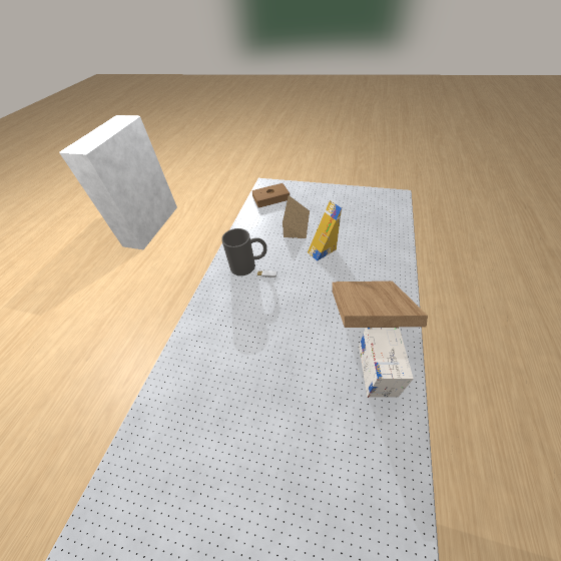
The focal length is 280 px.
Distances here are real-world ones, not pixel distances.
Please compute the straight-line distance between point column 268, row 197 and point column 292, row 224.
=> 0.16 metres
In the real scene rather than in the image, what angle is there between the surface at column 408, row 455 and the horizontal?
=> 0°
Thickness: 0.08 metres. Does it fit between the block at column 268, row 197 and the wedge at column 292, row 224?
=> no
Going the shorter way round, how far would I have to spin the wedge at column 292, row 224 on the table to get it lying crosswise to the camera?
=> 82°
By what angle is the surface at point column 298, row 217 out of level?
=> 40°
